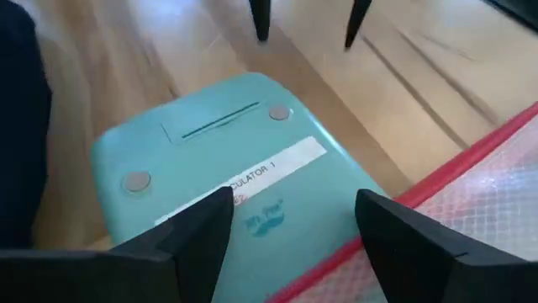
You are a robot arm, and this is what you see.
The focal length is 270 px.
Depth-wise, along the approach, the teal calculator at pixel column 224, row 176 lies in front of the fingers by 2.0 centimeters.
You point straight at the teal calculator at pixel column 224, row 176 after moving 3.2 centimeters to the left and 0.2 centimeters up.
